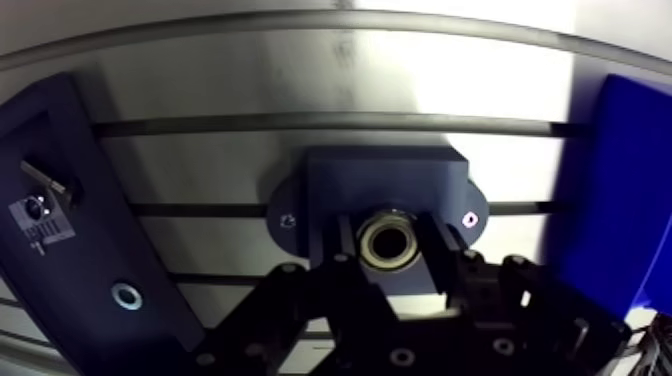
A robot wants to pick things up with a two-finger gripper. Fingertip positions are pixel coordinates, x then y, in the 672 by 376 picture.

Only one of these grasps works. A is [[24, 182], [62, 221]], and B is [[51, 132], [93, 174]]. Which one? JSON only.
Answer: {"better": "A", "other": "misses"}

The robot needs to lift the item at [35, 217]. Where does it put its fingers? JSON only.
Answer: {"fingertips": [[21, 202], [64, 201]]}

